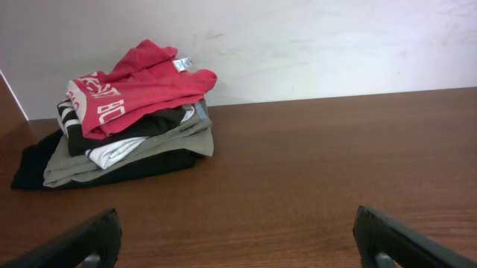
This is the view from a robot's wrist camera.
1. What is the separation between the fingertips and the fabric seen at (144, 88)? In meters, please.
Around 0.397 meters to the fabric seen at (144, 88).
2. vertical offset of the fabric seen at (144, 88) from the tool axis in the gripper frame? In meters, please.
Go 0.044 meters down.
